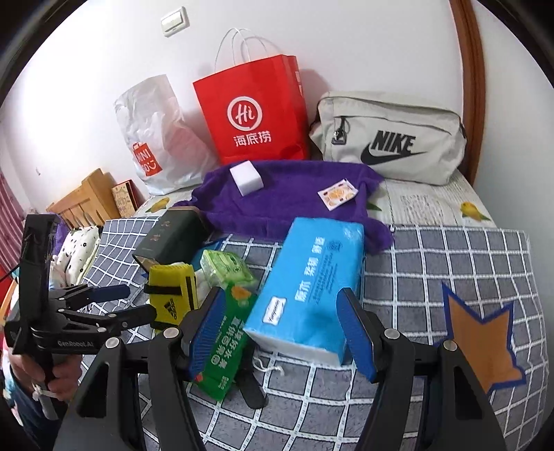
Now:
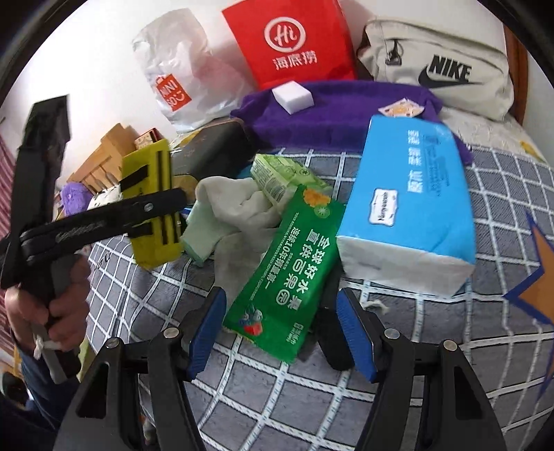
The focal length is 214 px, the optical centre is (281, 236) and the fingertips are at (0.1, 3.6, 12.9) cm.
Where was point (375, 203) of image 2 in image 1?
[269, 307]
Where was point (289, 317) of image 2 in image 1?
[219, 372]
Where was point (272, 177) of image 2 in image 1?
[213, 273]
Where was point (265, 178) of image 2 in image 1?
[208, 272]
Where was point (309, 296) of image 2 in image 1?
[232, 361]
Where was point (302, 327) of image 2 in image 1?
[228, 379]
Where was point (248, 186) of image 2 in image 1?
[197, 278]
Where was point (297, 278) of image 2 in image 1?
[224, 348]
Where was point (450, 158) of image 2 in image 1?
[345, 263]
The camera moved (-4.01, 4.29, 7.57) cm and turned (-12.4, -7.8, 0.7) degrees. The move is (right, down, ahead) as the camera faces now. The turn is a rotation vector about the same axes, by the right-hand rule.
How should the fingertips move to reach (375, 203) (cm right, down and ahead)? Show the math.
Match in image 1: (269, 307)
Lens distortion: too large to triangulate
Estimated depth ~ 11.9 cm
Right of the camera ~ 5.7 cm
Down from the camera ~ -2.0 cm
Offset = (right, down, depth) - fingertips = (5.7, -2.0, 11.9) - (0.1, 3.6, 12.9) = (5.6, -5.6, -1.0) cm
Between the fingers? no
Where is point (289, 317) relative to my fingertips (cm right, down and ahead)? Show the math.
Match in image 1: (219, 372)
Lens distortion: too large to triangulate
Estimated depth ~ 13.4 cm
Right of the camera ~ 0.5 cm
Down from the camera ~ 5.3 cm
Offset = (right, down, depth) - fingertips = (0.5, 5.3, 13.4) - (0.1, 3.6, 12.9) = (0.4, 1.7, 0.5) cm
Between the fingers? maybe
